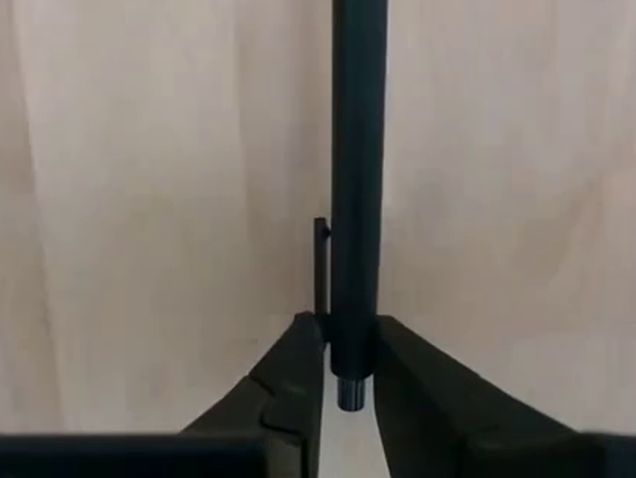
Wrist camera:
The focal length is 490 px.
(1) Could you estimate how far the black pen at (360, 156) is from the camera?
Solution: 0.098 m
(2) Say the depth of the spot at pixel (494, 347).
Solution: 0.134 m
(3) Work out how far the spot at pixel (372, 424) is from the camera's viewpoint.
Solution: 0.130 m
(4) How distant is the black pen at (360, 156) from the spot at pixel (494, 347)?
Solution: 0.070 m
